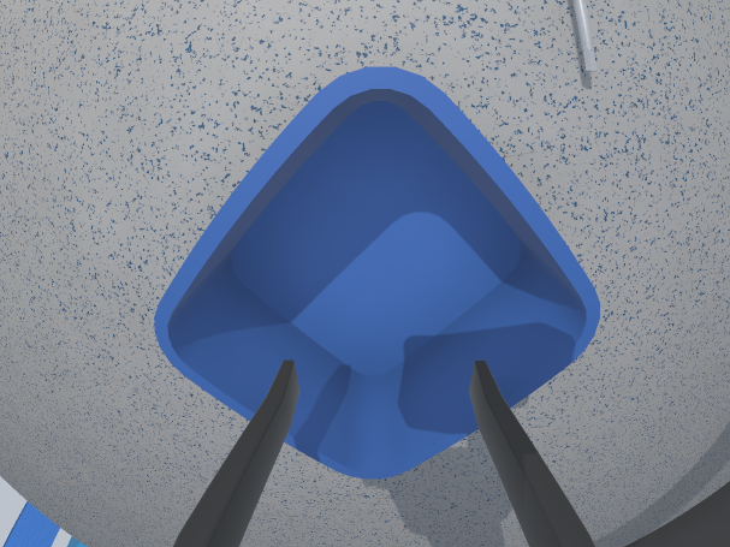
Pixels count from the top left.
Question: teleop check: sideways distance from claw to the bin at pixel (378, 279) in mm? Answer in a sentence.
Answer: The side-to-side move that centers the gripper on the bin is 3 millimetres to the left.

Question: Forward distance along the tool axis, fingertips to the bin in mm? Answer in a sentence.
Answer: The forward distance from the fingertips along the gripper's pointing direction to the bin is 61 millimetres.

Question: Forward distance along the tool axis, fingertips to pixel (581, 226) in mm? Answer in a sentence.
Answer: Along where the gripper points, the separation between its tips and pixel (581, 226) is 67 millimetres.

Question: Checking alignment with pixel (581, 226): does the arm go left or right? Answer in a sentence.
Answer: To line up with pixel (581, 226), the gripper must shift right.

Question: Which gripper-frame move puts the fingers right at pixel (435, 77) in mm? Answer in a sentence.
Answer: The fingertips will meet pixel (435, 77) after a gripper-frame move of 22 millimetres to the right, 105 millimetres up and 67 millimetres forward.

